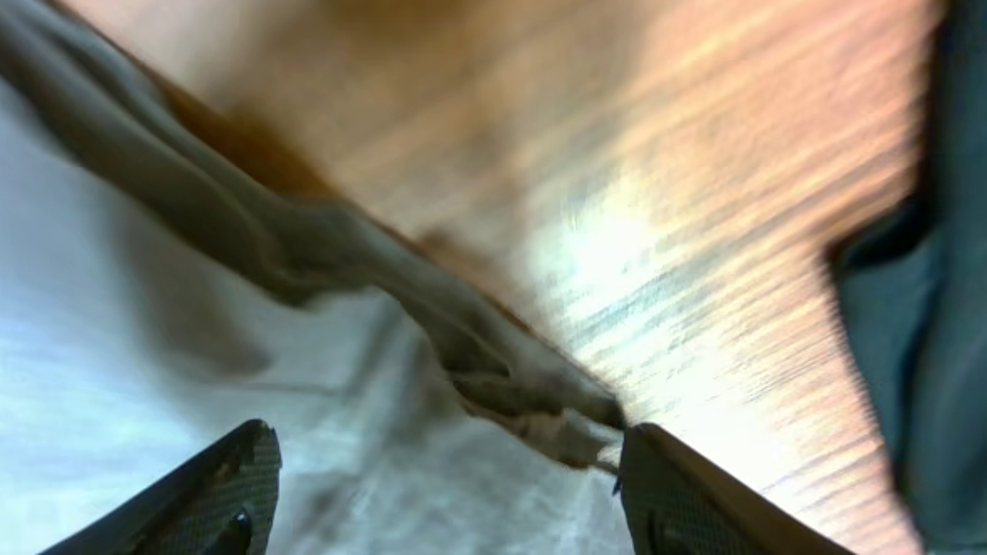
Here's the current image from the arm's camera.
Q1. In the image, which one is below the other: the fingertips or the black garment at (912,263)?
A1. the fingertips

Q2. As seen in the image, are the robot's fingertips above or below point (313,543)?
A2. above

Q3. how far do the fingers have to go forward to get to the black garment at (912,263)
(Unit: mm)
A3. approx. 39 mm

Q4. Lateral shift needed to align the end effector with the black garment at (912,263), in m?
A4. right by 0.11 m

